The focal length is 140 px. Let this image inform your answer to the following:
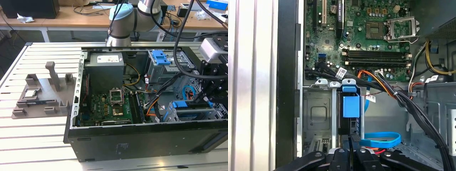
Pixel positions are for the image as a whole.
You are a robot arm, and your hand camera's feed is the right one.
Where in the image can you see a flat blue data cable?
[381,139]

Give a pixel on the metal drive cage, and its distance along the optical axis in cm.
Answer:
(317,114), 32.5 cm

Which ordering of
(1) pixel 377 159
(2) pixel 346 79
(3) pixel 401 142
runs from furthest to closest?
1. (3) pixel 401 142
2. (2) pixel 346 79
3. (1) pixel 377 159

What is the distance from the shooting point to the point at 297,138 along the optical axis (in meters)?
0.159

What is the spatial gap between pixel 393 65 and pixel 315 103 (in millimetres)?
198

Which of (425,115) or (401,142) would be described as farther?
(401,142)

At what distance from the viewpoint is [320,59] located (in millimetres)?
308

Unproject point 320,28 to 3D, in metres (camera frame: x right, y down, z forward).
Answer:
(-0.048, -0.133, 0.314)

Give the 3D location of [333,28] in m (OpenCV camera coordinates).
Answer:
(-0.018, -0.134, 0.319)

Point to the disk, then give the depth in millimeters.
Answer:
(351, 105), 175 millimeters

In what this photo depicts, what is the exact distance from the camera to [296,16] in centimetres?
16.0

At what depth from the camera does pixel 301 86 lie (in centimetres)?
16.1

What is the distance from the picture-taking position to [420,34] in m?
0.310

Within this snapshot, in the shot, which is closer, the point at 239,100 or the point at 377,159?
the point at 377,159

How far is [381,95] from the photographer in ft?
1.131

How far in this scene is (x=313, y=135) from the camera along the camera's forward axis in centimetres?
31.9

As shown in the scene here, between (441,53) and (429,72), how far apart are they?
63 mm

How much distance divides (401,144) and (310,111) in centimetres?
22.5

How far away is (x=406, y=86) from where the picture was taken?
1.115ft

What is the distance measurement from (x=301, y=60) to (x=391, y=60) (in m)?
0.232
